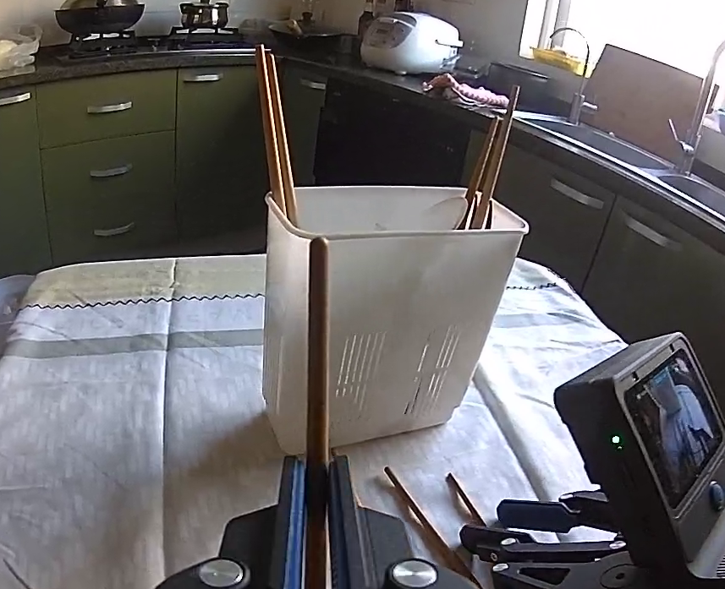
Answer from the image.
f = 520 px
### Distance, the point at (622, 74) to the tablecloth at (98, 401)?
About 1561mm apart.

### Compute the norm of the vector from the point at (382, 306) to the point at (21, 228).
I'd say 1628mm.

### If I'm looking through this camera, how far away is the point at (104, 528)?
Approximately 244mm.

### Please report the distance between the lens and the tablecloth at (98, 401).
It's roughly 327mm from the lens.

### Quick one: the point at (382, 306) or the point at (622, 74), which is farther out from the camera?
I think the point at (622, 74).

### What is the depth value of the point at (21, 228)?
Its depth is about 1435mm.

### If you measured straight from the point at (663, 309) to the point at (675, 575) with a ruler, what would you get?
Looks like 879mm.

